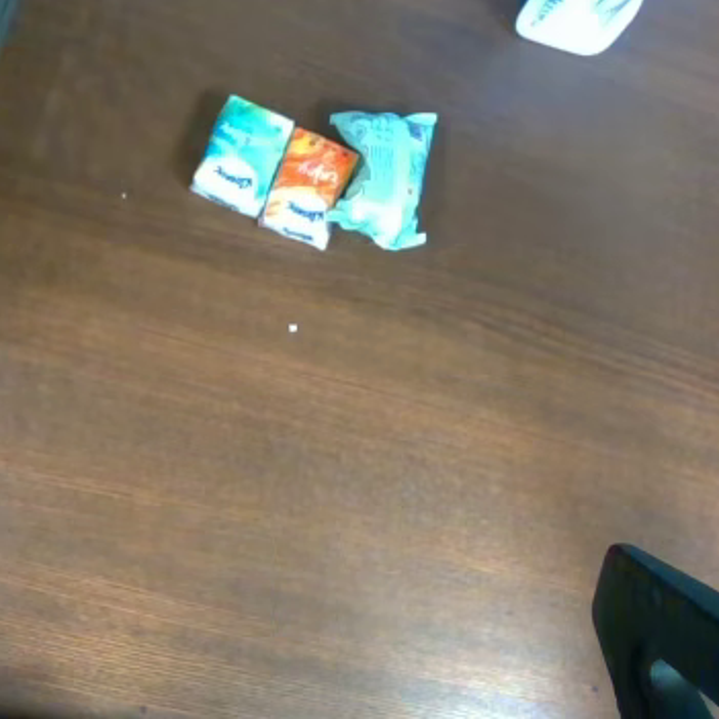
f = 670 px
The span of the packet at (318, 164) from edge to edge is 4.4 cm.
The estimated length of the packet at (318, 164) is 7.5 cm.
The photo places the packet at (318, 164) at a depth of 46.9 cm.
